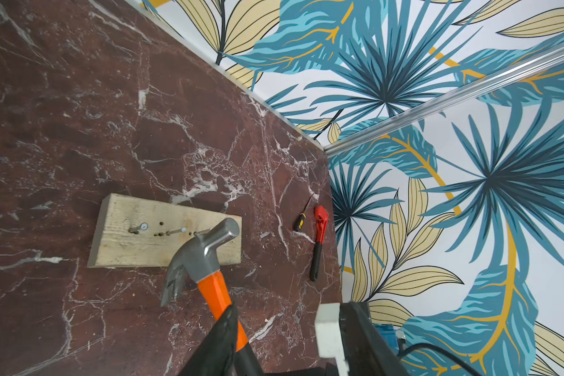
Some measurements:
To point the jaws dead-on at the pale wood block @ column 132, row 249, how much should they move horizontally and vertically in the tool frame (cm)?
19.6 centimeters left, then 9.8 centimeters down.
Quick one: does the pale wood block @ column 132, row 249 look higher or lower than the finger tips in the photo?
Higher.
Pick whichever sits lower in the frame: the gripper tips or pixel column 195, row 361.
Pixel column 195, row 361.
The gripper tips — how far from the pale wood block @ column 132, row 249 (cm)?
26.3 centimeters.
